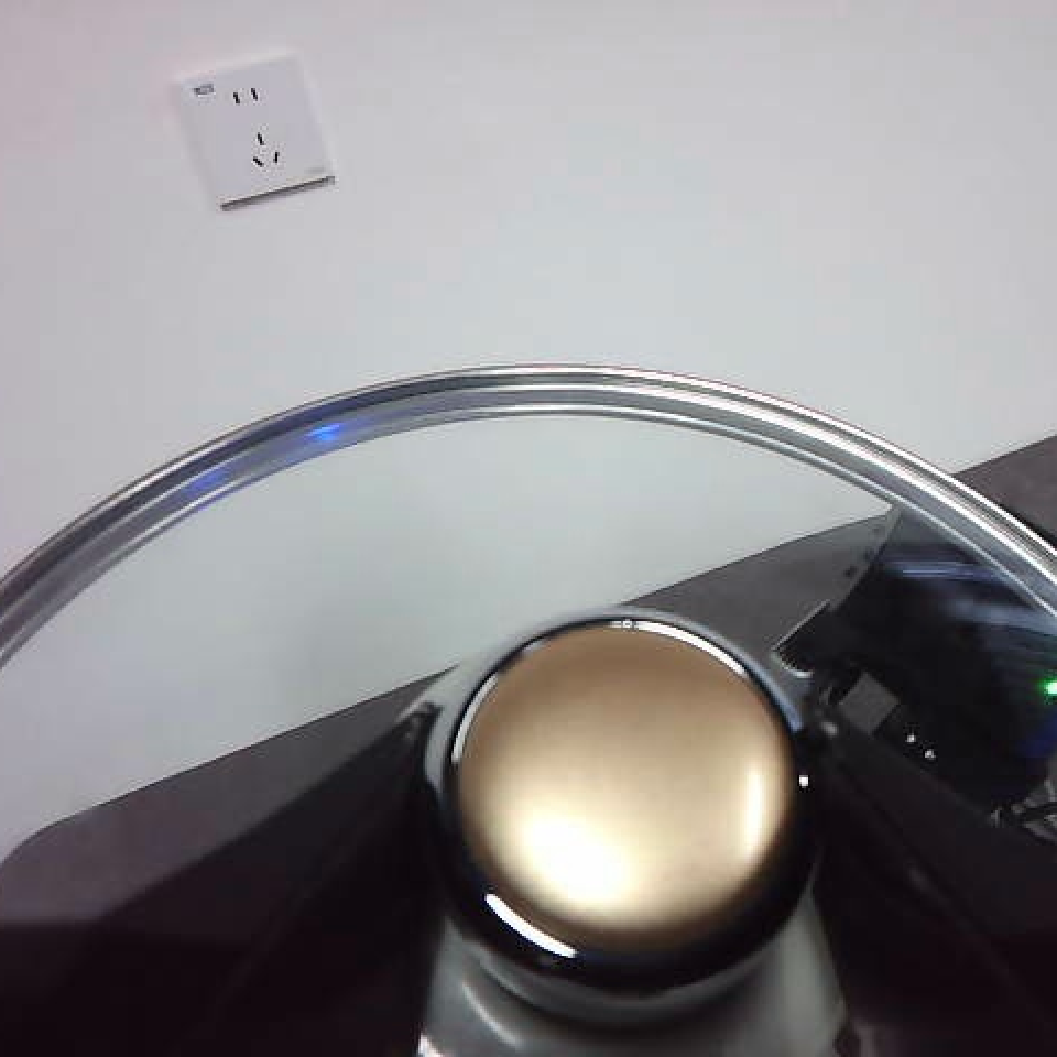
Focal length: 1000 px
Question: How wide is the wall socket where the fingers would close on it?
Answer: 8.9 cm.

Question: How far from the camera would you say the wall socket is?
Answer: 71.4 cm.

